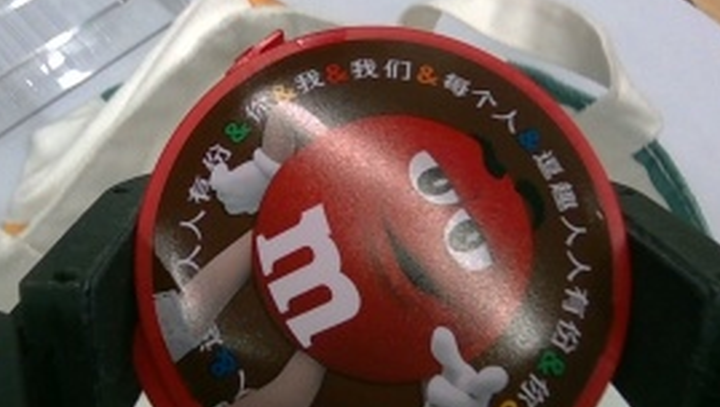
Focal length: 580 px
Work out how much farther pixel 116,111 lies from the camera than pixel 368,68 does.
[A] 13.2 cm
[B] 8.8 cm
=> B
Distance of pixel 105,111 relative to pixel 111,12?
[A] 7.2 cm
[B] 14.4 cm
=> B
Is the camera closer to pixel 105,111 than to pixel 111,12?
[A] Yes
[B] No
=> A
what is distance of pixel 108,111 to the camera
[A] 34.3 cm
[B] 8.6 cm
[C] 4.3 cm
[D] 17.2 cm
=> D
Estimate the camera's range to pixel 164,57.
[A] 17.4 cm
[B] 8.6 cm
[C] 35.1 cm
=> A
